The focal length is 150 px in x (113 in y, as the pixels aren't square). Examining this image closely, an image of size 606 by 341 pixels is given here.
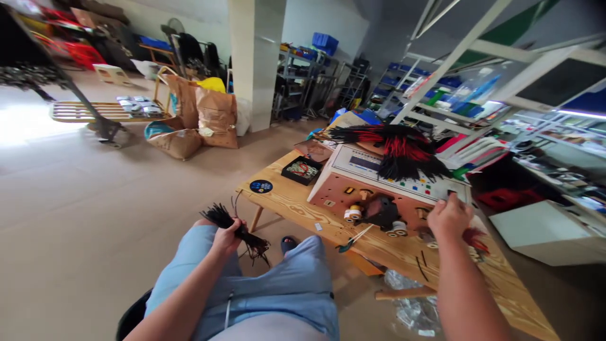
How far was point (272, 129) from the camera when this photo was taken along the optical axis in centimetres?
272.4

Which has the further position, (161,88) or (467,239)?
(161,88)

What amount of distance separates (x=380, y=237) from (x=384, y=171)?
0.41 m

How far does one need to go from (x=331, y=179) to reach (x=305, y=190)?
26.6 centimetres

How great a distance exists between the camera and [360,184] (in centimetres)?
44.7

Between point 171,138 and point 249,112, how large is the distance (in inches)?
42.08

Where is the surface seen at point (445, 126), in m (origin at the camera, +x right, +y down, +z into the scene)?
(0.661, -0.298, 0.705)

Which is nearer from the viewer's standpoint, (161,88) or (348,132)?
(348,132)

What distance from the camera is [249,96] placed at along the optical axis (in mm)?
1922

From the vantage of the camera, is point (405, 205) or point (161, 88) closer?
point (405, 205)

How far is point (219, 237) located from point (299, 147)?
0.77 m

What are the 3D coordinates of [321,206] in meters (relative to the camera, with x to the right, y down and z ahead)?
(0.065, 0.175, 0.609)

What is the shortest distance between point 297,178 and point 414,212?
0.49m

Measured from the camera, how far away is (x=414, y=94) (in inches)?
25.44

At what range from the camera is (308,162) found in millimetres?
866

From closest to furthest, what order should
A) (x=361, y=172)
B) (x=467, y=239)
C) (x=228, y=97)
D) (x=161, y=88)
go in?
(x=361, y=172)
(x=467, y=239)
(x=228, y=97)
(x=161, y=88)

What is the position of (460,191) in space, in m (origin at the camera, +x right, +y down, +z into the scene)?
(0.499, 0.075, 0.479)

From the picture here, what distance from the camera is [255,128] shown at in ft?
8.03

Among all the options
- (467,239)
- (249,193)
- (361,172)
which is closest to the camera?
(361,172)

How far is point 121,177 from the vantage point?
1.56m

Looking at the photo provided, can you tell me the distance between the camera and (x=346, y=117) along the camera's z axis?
1102mm

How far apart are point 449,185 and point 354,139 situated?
0.36 m

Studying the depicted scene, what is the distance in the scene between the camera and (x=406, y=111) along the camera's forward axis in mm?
704
